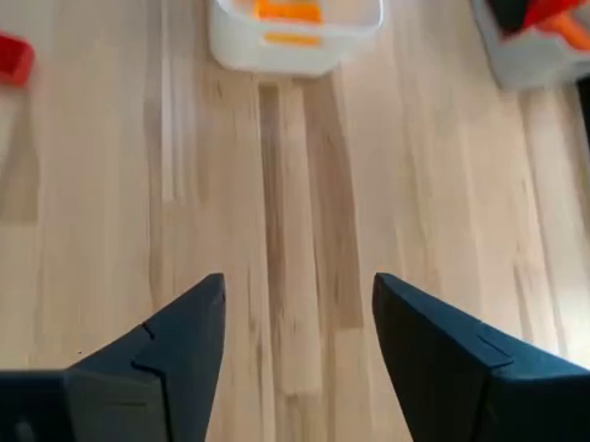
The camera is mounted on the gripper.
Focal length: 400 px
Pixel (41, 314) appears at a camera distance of 28cm.
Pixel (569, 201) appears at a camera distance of 47cm.
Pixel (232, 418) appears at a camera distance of 31cm.
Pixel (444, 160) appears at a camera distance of 43cm.
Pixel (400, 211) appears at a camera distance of 40cm.
